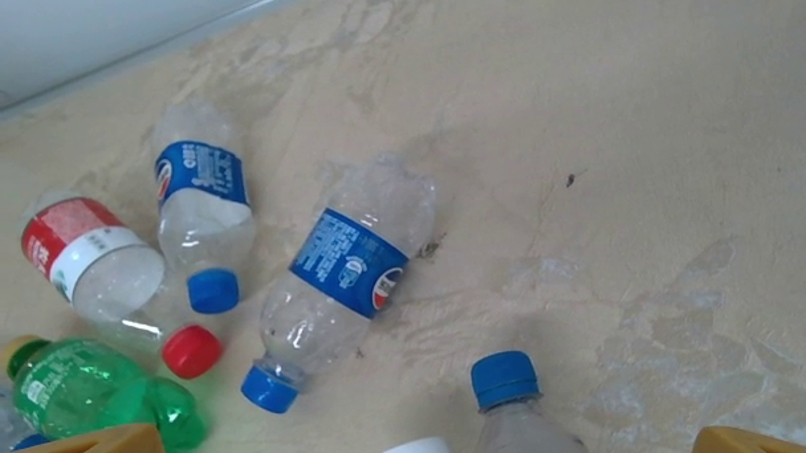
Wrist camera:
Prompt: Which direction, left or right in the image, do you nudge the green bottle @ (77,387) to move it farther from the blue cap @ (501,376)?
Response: left

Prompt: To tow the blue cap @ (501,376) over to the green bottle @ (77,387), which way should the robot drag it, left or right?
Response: left

